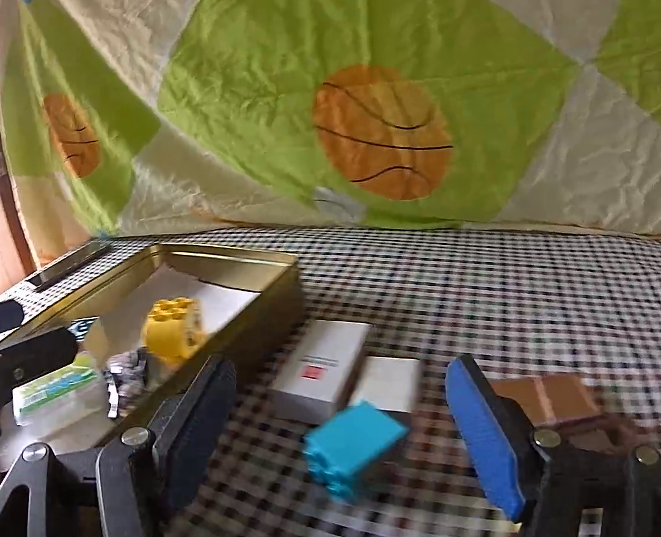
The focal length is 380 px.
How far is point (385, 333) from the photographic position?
0.29 metres

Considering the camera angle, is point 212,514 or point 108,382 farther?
point 108,382

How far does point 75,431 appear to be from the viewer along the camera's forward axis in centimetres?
19.9

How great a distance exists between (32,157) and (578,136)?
899mm

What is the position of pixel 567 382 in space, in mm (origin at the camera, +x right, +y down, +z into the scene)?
(143, 69, 187)

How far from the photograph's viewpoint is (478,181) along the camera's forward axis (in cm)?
39.0

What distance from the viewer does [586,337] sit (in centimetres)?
23.7

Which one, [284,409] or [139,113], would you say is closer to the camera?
[284,409]

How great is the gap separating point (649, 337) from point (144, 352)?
379 mm

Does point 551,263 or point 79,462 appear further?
point 551,263

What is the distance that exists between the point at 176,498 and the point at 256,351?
7.67 inches

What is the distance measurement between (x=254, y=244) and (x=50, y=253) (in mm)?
515

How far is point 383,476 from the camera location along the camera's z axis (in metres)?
0.17

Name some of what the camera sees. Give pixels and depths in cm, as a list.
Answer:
- checked cloth [580, 300]: 28.1 cm
- turquoise brick [354, 450]: 15.9 cm

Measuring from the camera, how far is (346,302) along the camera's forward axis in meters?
0.34

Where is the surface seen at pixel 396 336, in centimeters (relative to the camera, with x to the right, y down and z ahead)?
(5.1, 5.3, 28.3)

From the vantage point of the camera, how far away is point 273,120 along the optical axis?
418mm

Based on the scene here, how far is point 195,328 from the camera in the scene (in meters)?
0.28
